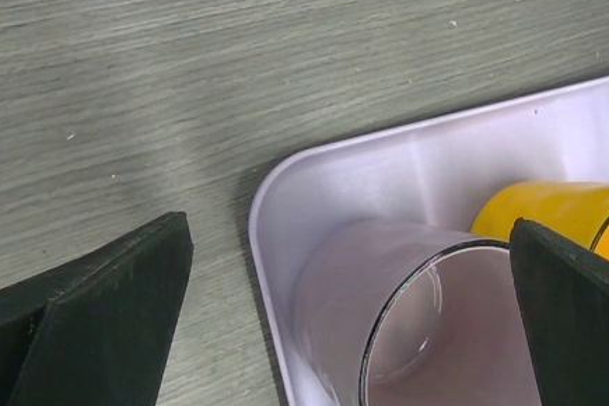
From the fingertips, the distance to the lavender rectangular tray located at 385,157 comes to 12.2 centimeters.
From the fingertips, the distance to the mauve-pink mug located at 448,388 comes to 13.1 centimeters.
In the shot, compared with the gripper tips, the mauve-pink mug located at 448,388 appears lower.
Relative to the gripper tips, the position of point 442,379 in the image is lower.
